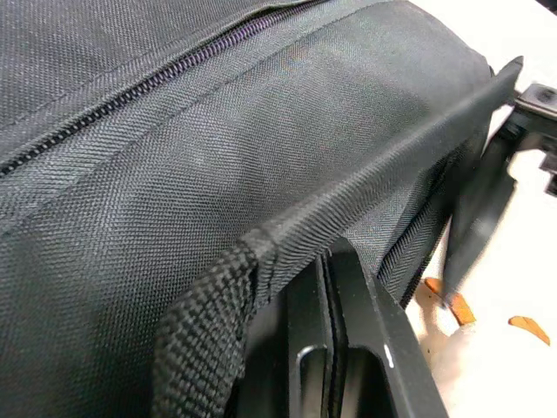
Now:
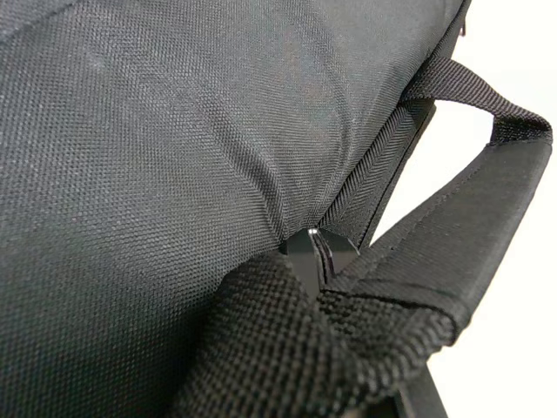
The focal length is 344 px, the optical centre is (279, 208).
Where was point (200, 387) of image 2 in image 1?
on the gripper
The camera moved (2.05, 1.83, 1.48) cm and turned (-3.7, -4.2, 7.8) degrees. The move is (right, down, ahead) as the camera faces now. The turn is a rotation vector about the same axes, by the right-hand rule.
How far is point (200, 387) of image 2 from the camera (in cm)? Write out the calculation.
Match in image 1: it moves with the camera, so can't triangulate
Estimated depth ≈ 6.4 cm
